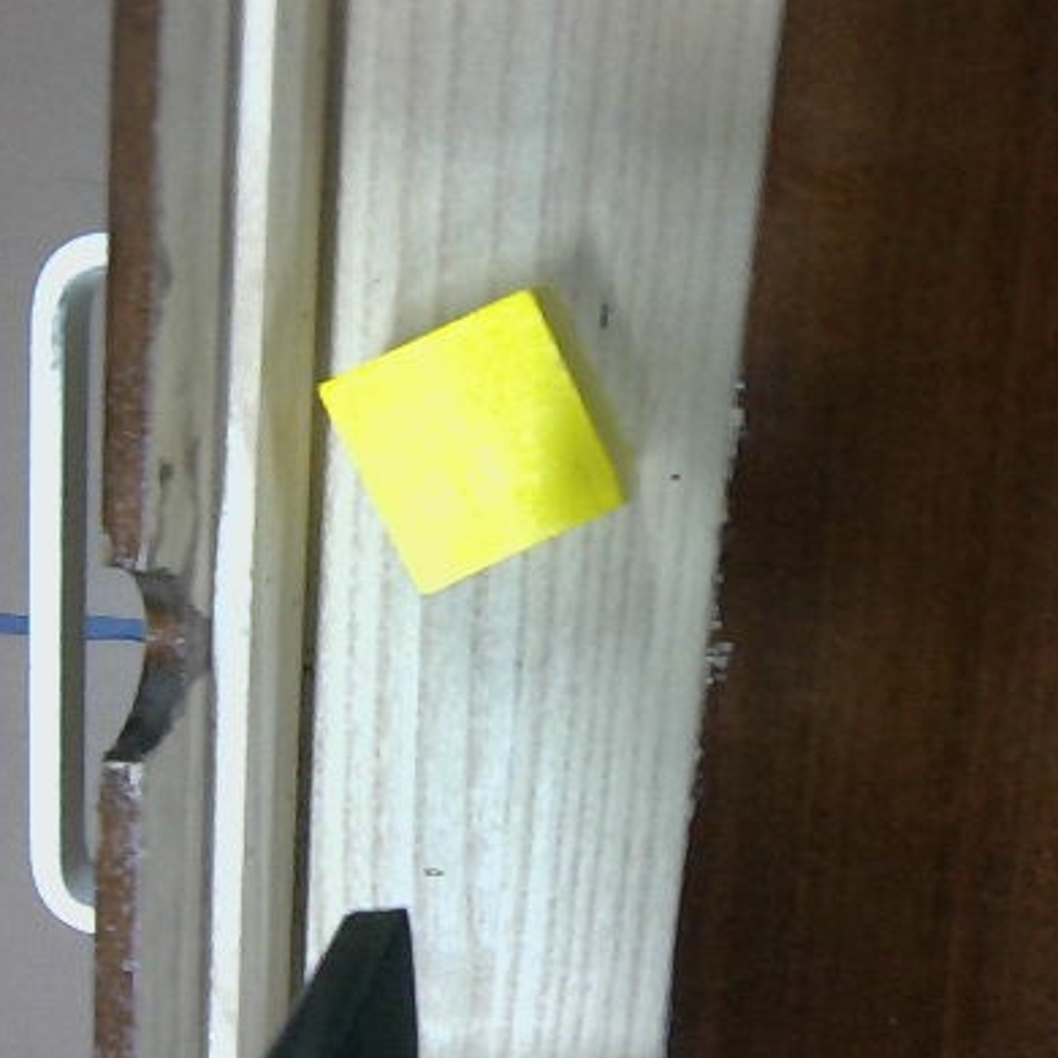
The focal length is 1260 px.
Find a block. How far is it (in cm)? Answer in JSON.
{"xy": [476, 446], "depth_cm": 29.5}
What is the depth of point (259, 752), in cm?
30.1
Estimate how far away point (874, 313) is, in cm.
22.5
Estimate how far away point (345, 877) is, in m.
0.336
